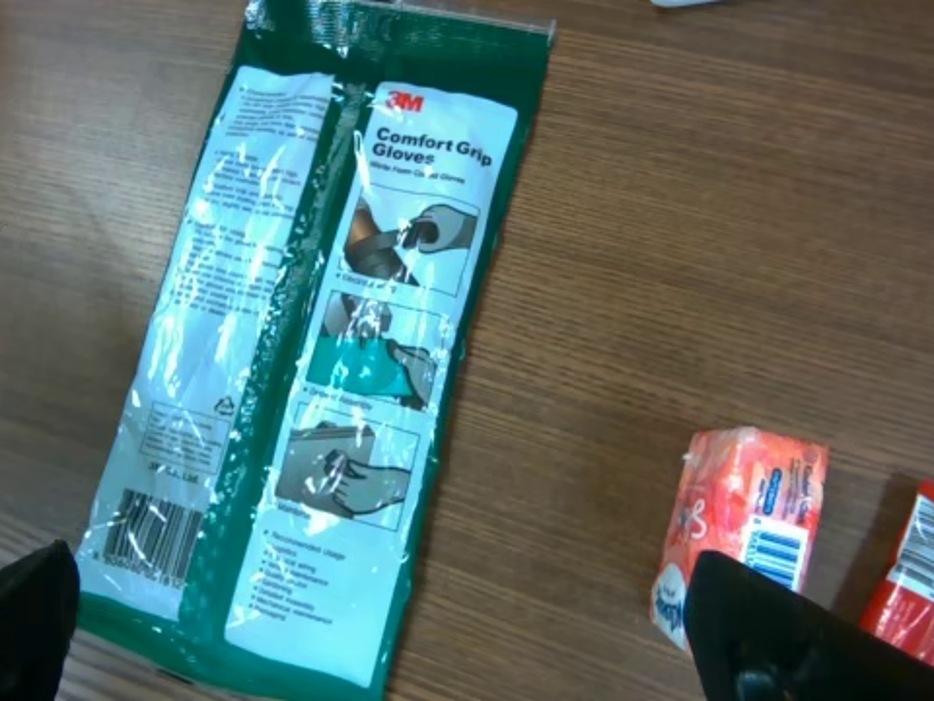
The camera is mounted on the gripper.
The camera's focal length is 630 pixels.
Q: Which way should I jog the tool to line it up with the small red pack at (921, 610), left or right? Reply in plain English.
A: To grasp the small red pack at (921, 610), the jaws have to slide right.
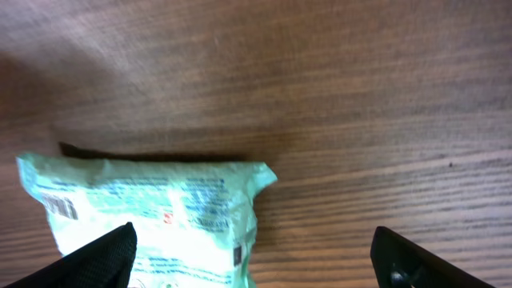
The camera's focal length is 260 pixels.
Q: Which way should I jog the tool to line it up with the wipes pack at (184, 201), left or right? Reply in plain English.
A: To grasp the wipes pack at (184, 201), the jaws have to slide left.
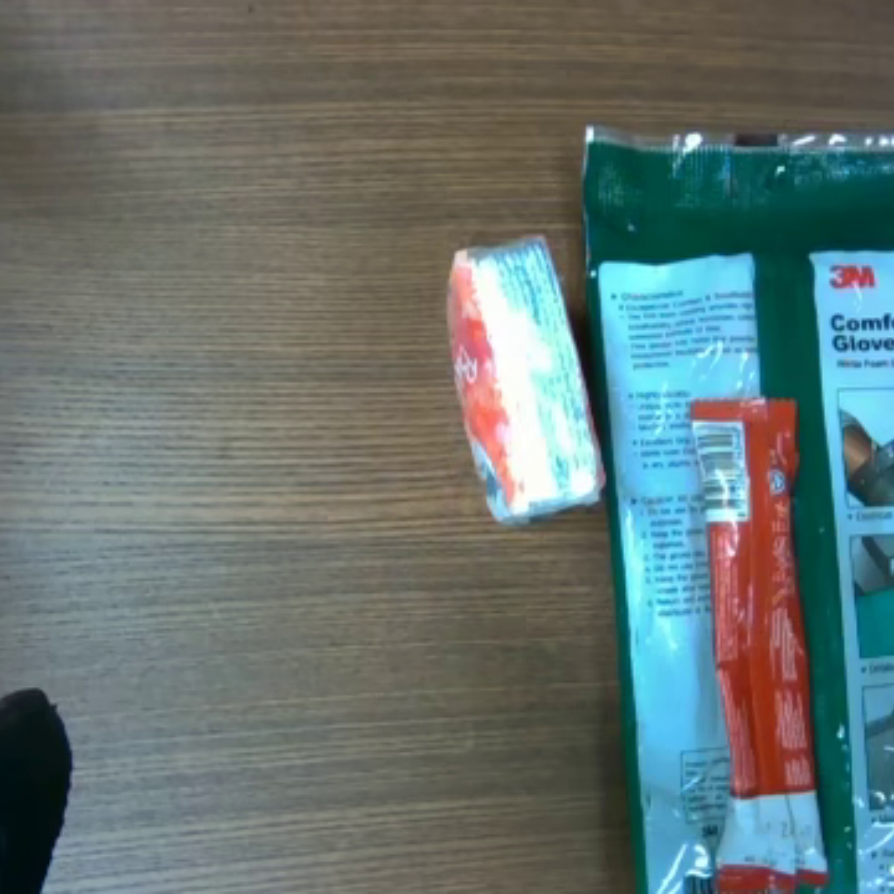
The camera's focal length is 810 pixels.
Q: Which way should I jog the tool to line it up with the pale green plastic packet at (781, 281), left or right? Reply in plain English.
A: To grasp the pale green plastic packet at (781, 281), the jaws have to slide right.
